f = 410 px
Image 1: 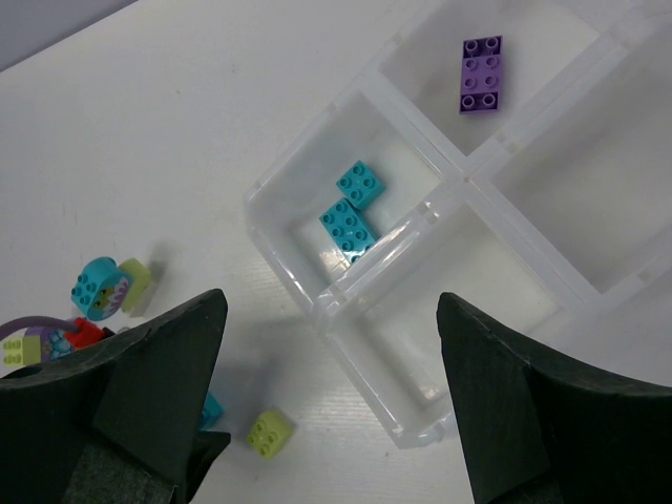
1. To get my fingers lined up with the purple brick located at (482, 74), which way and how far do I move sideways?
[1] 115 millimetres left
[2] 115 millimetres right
[2]
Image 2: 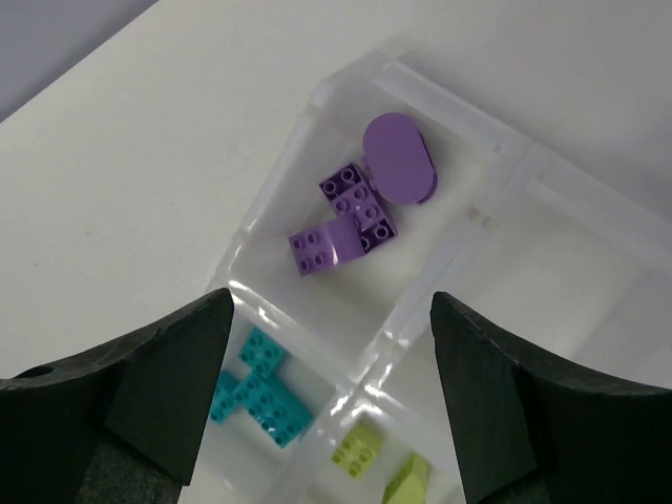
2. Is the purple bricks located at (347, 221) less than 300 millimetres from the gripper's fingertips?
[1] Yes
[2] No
[1]
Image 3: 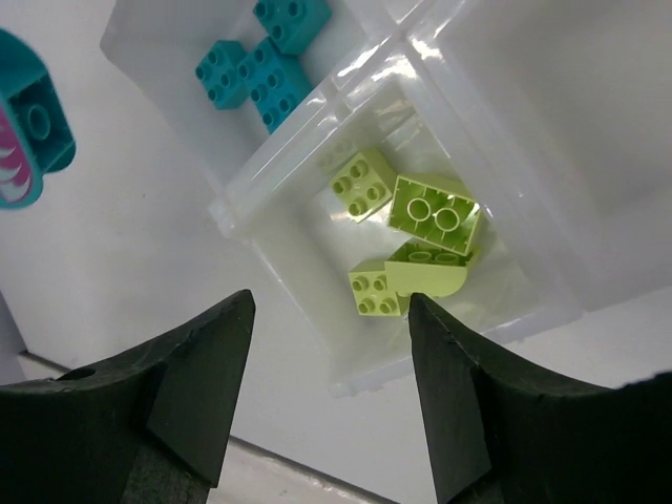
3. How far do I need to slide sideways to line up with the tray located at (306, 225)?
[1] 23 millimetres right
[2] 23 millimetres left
[2]
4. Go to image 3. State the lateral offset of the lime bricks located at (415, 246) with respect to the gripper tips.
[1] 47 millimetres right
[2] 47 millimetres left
[1]
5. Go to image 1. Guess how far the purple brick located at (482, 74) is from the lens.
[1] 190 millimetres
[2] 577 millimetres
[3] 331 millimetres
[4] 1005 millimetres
[3]
